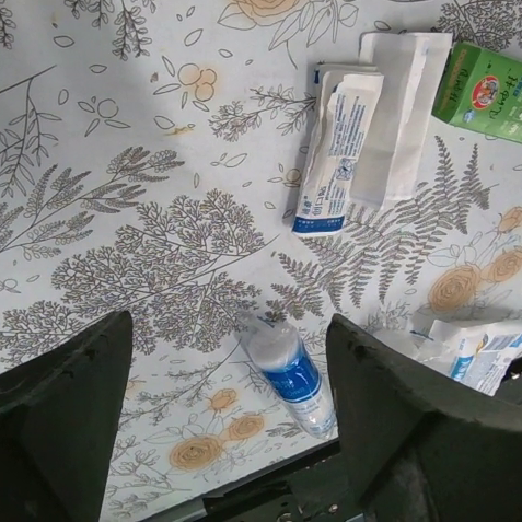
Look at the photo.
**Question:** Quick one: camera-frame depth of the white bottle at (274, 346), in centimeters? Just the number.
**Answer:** 26.3

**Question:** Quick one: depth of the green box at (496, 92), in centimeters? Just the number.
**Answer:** 22.2

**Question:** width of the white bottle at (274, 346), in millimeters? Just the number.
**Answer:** 27

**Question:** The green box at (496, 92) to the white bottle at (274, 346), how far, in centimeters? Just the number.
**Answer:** 16.9

